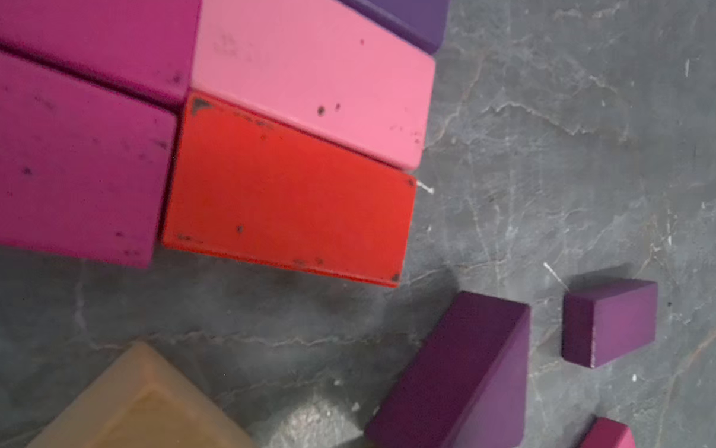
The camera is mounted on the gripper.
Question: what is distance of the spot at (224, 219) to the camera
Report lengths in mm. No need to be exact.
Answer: 83

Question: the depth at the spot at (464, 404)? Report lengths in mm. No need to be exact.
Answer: 106

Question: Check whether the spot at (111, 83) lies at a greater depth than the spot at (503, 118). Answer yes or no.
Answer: No.

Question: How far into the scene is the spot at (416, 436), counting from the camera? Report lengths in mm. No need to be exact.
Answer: 108

